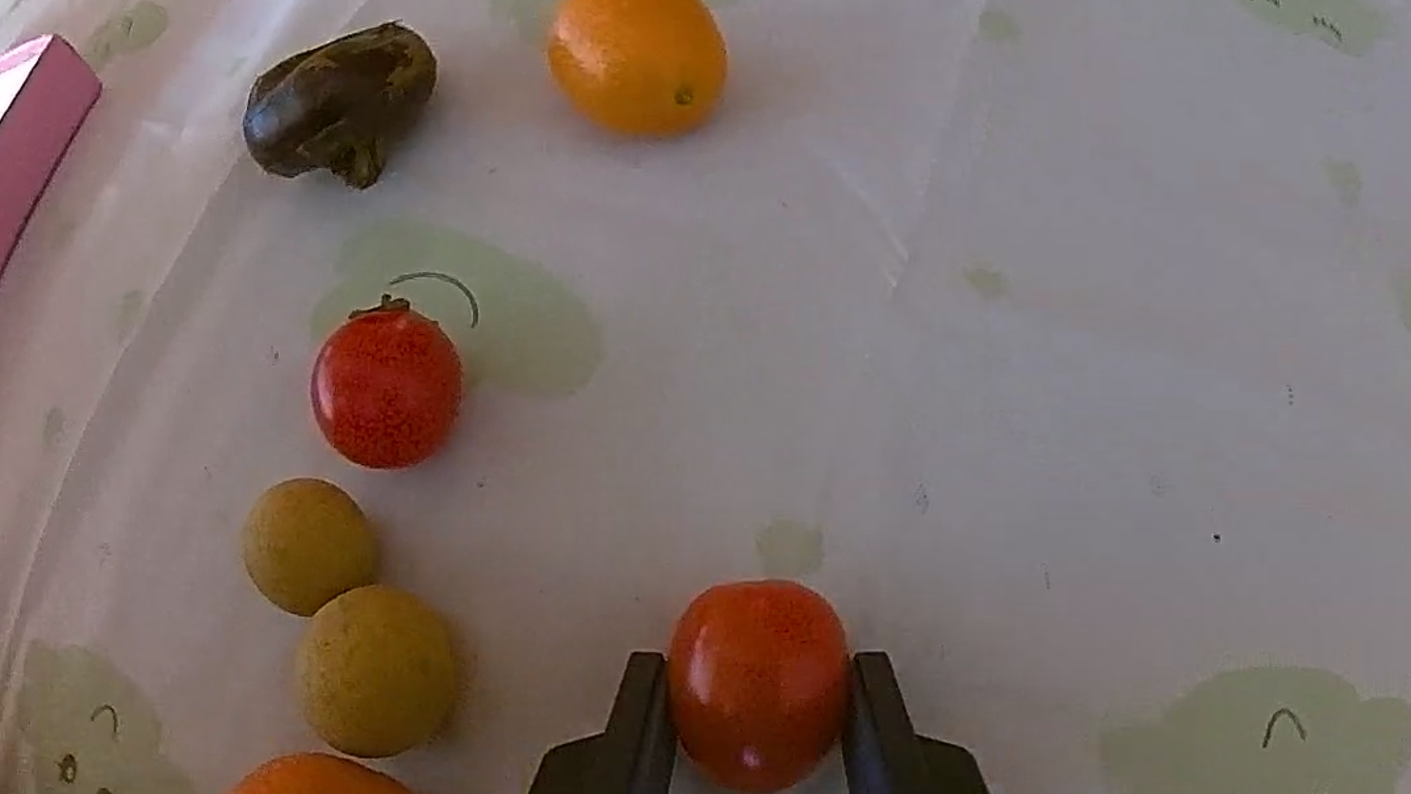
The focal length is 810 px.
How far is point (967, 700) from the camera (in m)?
0.12
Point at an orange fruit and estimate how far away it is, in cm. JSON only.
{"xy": [639, 62], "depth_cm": 14.0}
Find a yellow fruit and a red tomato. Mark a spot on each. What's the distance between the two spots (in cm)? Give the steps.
Yellow fruit: at (376, 673), depth: about 10.8 cm
Red tomato: at (756, 668), depth: about 10.5 cm
Difference across the image: about 5.7 cm
Depth difference = 10.8 - 10.5 = 0.3 cm
Distance = sqrt(difference across the image^2 + depth difference^2) = sqrt(5.7^2 + 0.3^2) = 5.7 cm
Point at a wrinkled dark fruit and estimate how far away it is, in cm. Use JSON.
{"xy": [325, 111], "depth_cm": 13.8}
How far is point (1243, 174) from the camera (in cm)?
14.7
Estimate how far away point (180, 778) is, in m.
0.12
